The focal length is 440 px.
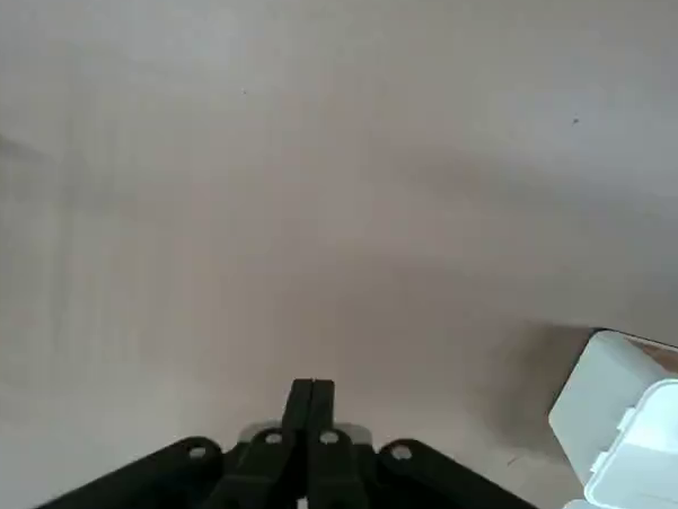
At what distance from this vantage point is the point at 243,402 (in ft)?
1.663

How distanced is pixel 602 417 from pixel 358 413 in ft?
0.823

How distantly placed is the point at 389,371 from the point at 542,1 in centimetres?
38.3

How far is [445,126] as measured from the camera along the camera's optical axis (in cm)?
40.3

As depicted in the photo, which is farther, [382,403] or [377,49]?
[382,403]

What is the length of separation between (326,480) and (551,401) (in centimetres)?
49.8

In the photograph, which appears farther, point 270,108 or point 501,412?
point 501,412

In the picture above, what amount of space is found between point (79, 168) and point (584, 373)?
0.552 metres

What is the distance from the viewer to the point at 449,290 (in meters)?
0.457

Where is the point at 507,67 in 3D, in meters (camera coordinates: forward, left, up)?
(0.385, -0.148, 0.165)

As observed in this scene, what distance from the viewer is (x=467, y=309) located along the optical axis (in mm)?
464

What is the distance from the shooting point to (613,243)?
1.433 ft

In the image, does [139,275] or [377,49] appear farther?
[139,275]

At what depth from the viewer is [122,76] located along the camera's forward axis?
392 millimetres

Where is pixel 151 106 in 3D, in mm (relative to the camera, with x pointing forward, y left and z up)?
(400, 172, 135)

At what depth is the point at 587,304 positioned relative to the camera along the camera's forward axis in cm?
46.0

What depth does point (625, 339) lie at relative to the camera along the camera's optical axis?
1.480 ft
